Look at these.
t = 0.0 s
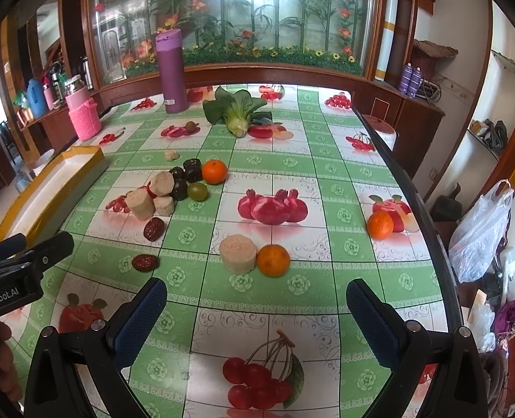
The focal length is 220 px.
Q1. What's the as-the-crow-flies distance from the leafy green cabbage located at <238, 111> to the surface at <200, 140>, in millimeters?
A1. 90 millimeters

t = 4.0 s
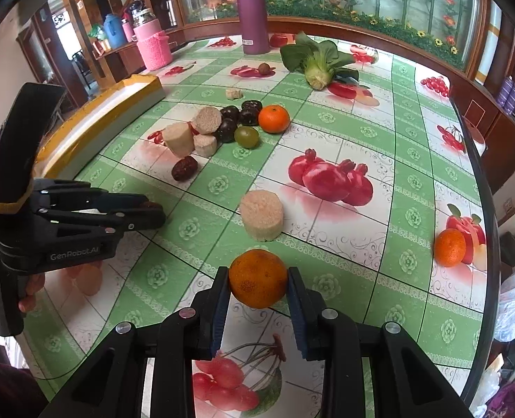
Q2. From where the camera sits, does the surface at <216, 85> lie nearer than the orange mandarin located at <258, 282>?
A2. no

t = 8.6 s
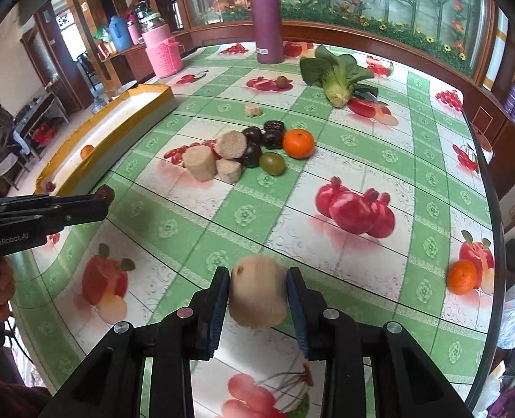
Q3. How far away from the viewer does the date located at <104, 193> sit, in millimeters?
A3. 153 millimeters

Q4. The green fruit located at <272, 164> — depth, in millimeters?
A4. 213 millimeters

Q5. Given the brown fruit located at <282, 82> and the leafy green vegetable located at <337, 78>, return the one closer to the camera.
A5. the leafy green vegetable

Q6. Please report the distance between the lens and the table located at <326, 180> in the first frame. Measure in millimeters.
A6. 310 millimeters

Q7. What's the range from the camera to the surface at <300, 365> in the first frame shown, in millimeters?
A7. 146 millimeters

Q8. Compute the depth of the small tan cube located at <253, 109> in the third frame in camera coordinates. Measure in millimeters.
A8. 277 millimeters

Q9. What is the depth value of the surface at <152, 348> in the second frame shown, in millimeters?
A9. 58 millimeters

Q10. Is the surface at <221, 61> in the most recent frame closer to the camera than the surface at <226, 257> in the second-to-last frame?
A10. no

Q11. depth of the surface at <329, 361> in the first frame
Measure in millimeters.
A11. 147 millimeters

